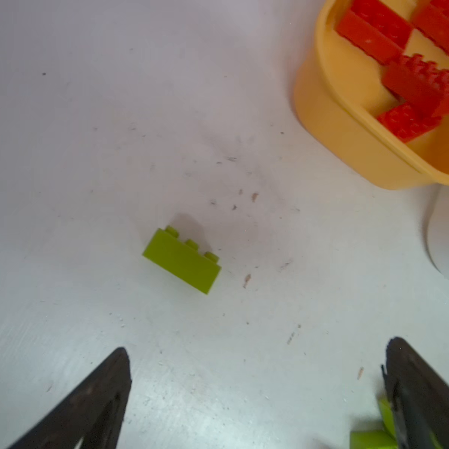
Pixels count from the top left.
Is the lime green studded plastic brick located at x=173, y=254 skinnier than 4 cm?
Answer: Yep.
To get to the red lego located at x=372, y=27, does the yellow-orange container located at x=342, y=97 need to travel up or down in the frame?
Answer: up
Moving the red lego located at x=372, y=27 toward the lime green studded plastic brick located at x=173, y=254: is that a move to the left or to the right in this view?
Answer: left
